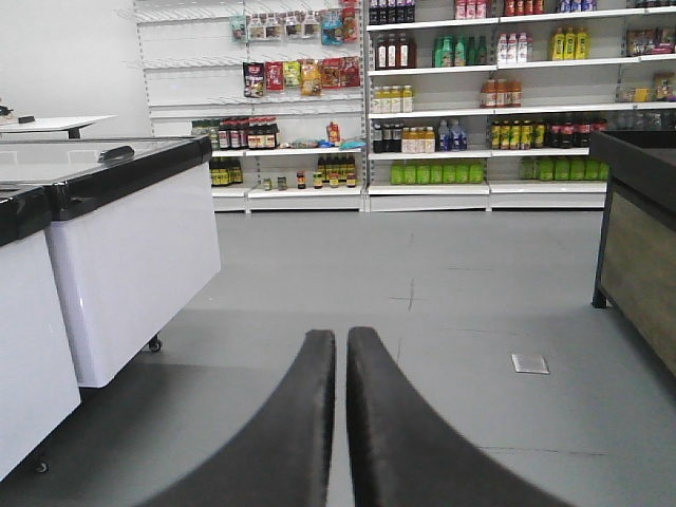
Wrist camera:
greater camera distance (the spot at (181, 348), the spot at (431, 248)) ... the spot at (431, 248)
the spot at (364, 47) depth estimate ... 3.93 m
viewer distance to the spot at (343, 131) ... 4.14 m
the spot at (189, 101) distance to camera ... 4.25 m
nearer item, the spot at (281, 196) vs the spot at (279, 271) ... the spot at (279, 271)
